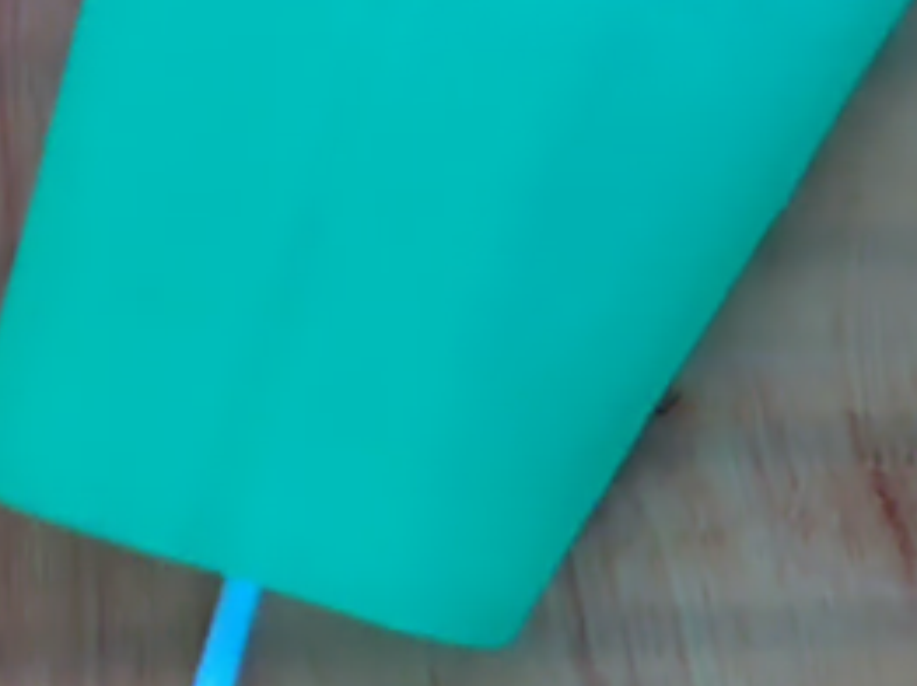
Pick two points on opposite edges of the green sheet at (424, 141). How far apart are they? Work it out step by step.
Physical span ≈ 13.8 cm
Edge pixels: (79, 36), (755, 243)
Apparent span = √((755 − 79)² + (243 − 36)²) = 707 px
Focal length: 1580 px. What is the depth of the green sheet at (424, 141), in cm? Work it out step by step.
Depth = focal length × physical span / apparent span = 1580 × 13.8 / 707 = 30.8 cm
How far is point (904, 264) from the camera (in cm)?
33.4
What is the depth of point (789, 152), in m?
0.313
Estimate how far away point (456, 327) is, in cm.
31.1
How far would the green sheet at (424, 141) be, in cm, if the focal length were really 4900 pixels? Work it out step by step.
Depth = focal length × physical span / apparent span = 4900 × 13.8 / 707 = 95.6 cm
